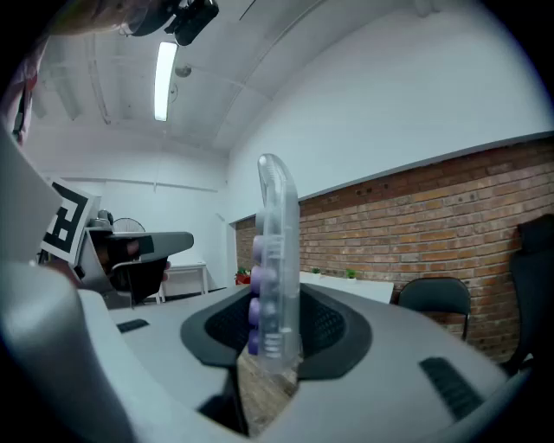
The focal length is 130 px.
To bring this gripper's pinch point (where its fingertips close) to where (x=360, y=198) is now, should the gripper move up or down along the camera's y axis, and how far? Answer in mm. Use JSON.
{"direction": "up", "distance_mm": 203}

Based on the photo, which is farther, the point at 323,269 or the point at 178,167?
the point at 178,167

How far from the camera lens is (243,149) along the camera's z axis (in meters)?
2.081

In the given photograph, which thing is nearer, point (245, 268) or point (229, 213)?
point (245, 268)

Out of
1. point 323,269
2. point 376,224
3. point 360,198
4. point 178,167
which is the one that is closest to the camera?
point 376,224

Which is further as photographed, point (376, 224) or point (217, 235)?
point (217, 235)

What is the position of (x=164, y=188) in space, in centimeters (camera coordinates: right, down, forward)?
(-204.4, -57.2, 188.8)

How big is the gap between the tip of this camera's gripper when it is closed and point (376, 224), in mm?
904

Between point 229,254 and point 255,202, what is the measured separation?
4.516ft

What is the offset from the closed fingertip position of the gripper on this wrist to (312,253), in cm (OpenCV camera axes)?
(31.7, 25.3, 102.3)

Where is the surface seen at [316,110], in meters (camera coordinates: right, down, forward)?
(0.343, -0.967, 0.927)

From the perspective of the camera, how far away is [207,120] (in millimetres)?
1751

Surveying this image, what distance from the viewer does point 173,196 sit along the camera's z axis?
6.521 feet

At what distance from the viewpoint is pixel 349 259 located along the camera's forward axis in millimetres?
864

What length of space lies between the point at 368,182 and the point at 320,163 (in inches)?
14.67

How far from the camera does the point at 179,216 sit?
2.027 m

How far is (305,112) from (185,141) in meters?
2.455

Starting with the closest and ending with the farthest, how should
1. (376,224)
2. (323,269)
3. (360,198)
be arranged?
1. (376,224)
2. (360,198)
3. (323,269)

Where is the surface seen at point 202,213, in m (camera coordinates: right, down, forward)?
(-1.432, -0.126, 2.285)

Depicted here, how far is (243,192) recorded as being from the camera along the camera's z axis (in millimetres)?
1959

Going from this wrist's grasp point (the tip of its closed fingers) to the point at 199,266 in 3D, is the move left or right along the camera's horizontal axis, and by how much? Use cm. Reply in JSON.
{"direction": "left", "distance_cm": 115.2}

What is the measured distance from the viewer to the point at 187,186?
2.151 metres

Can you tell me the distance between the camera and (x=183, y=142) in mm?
2108

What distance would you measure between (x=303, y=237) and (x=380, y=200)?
0.720m

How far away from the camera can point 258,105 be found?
1.613 meters

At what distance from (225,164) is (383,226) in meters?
2.982

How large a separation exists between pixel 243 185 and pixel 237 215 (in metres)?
0.509
